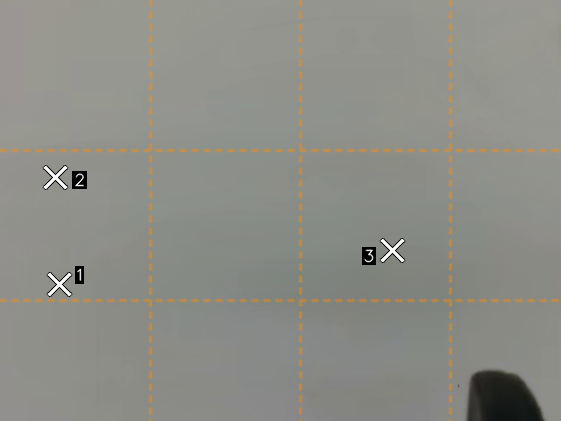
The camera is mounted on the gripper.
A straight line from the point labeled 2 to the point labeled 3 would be 229 millimetres long.
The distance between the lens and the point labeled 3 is 496 millimetres.
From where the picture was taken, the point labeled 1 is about 505 millimetres away.
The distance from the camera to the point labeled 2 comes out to 546 millimetres.
